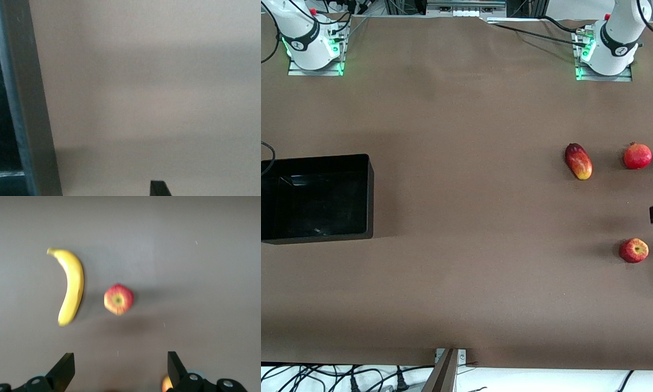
offset from gripper axis to the black glossy box at (x=19, y=90): Left by 0.019 m, up by 0.062 m.
